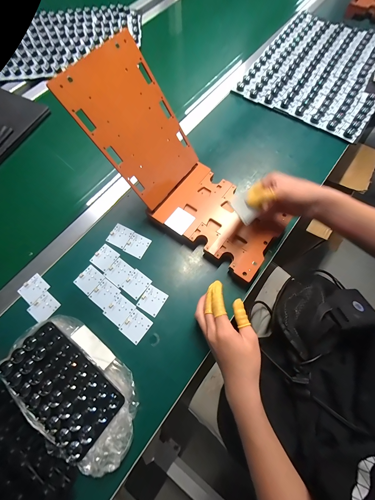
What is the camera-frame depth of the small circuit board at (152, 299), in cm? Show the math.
Edge pixels: (159, 289), (144, 312)
Actual size parallel to the image plane ~ 5.2 cm
Size in the image = sqrt((159 - 144)**2 + (312 - 289)**2) = 27 px
Focal length ~ 210 px
Distance from the camera = focal length * actual size / size in the image = 210 * 5.2 / 27 = 40.4 cm
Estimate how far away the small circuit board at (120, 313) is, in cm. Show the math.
Edge pixels: (128, 299), (109, 320)
Actual size parallel to the image plane ~ 5.2 cm
Size in the image = sqrt((128 - 109)**2 + (320 - 299)**2) = 28 px
Distance from the camera = focal length * actual size / size in the image = 210 * 5.2 / 28 = 39.0 cm
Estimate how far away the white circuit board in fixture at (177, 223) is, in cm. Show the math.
Edge pixels: (186, 211), (173, 230)
Actual size parallel to the image plane ~ 4.8 cm
Size in the image = sqrt((186 - 173)**2 + (230 - 211)**2) = 23 px
Distance from the camera = focal length * actual size / size in the image = 210 * 4.8 / 23 = 43.8 cm
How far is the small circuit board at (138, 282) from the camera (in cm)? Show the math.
Edge pixels: (144, 274), (128, 294)
Actual size parallel to the image plane ~ 5.1 cm
Size in the image = sqrt((144 - 128)**2 + (294 - 274)**2) = 26 px
Distance from the camera = focal length * actual size / size in the image = 210 * 5.1 / 26 = 41.2 cm
